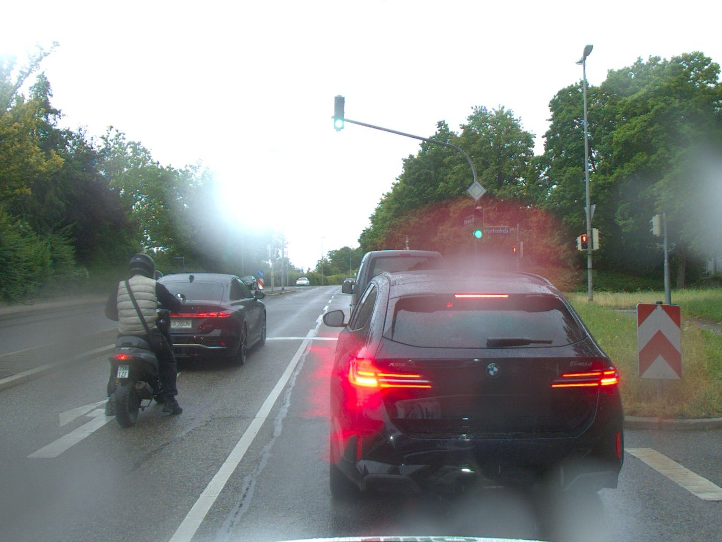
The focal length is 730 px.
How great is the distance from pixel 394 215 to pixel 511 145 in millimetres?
16645

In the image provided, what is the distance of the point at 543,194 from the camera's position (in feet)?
163

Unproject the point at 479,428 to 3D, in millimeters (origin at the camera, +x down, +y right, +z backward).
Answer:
(856, 674, -4128)

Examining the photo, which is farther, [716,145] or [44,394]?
[716,145]

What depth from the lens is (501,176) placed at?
6057cm

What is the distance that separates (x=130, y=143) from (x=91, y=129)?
30762 mm

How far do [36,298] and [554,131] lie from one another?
34.8m

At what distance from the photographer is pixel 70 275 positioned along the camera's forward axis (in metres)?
36.8

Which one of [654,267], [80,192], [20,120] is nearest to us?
[20,120]

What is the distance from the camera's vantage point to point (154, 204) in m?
69.3

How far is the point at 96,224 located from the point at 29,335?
24358 millimetres

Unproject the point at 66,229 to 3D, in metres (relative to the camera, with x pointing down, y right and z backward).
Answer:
(-2.02, -14.88, -37.27)

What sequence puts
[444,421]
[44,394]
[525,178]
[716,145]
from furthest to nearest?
1. [525,178]
2. [716,145]
3. [44,394]
4. [444,421]

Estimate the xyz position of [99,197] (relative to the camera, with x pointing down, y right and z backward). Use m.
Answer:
(-3.85, -14.31, -40.28)

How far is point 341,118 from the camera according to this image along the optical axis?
62.9ft

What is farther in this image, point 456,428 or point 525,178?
point 525,178

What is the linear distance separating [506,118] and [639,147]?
15535 millimetres

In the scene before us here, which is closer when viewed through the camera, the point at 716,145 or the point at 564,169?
the point at 716,145

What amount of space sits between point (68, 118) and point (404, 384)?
38649 millimetres

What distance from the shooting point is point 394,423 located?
4.19 m

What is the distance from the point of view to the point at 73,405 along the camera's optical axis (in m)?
8.41

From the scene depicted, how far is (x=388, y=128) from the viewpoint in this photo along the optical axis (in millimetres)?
19727

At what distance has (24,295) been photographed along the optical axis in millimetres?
32610
